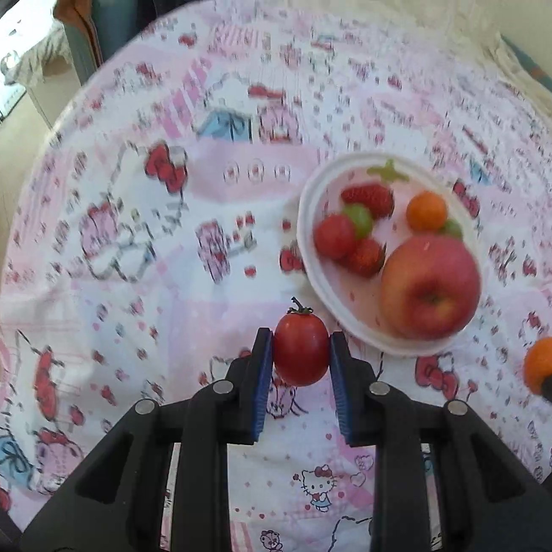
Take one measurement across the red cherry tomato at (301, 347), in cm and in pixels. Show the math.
Physical size ~ 4.1 cm
Edges: (301, 305), (301, 386)
Apparent size = 386 - 305 = 81 px
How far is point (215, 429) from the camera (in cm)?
6.1
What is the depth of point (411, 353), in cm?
17.9
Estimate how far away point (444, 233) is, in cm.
22.7
